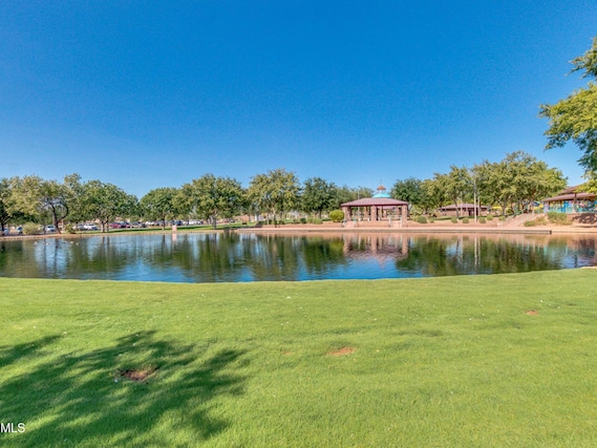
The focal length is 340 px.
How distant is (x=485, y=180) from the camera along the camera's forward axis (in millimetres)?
43115

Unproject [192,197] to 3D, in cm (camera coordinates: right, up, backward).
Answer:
(-1456, 360, -4625)

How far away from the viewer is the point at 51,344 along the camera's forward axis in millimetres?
3679

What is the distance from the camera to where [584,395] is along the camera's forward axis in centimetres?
262

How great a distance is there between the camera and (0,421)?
2.27m

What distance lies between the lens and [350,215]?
50.0 meters

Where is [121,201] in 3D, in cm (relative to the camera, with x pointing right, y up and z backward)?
(-2732, 339, -5154)

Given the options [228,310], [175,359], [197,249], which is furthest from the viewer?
[197,249]

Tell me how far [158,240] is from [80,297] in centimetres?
2713

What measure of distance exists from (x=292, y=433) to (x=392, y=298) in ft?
14.1

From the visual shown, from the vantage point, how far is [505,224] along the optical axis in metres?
36.6

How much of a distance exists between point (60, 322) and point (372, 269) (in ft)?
36.4

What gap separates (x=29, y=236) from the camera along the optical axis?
3712 cm

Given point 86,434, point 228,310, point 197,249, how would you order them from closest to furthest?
point 86,434, point 228,310, point 197,249

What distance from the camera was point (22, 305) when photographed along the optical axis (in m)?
5.30

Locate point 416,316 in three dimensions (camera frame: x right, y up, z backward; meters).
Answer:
(1.65, -1.30, -4.87)

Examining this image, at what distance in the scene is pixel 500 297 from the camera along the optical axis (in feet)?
19.8

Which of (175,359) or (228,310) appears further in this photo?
(228,310)

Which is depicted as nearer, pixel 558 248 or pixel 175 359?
pixel 175 359

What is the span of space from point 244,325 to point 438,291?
13.9 feet

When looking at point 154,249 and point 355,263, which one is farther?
point 154,249

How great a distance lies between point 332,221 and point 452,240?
2324 cm

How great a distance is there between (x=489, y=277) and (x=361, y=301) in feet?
15.3
